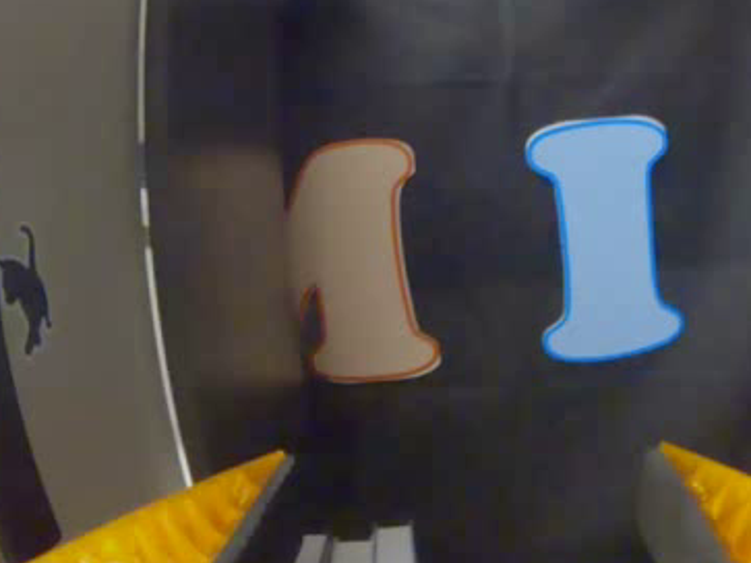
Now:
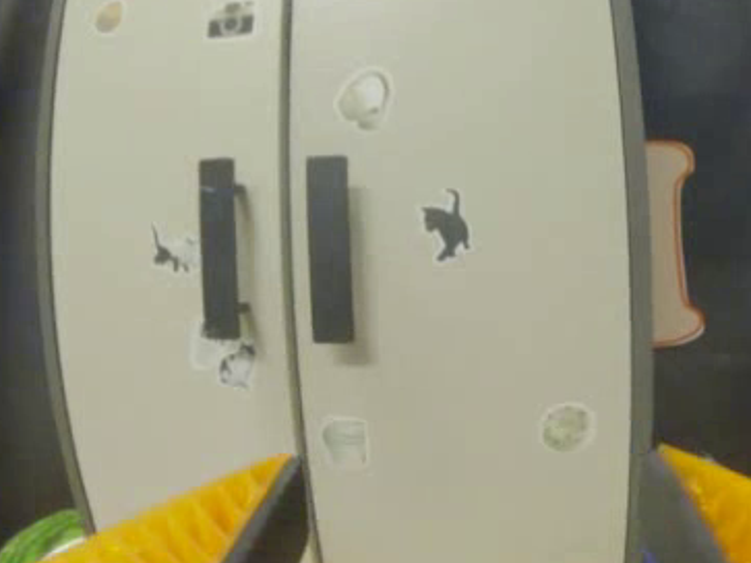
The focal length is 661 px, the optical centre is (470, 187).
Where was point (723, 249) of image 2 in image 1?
[458, 266]
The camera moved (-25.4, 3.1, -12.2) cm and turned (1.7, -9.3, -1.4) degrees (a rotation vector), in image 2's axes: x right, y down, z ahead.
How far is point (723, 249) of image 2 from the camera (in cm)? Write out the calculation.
In image 1: (458, 266)
Lens distortion: too large to triangulate
Depth by eye ≈ 88.7 cm
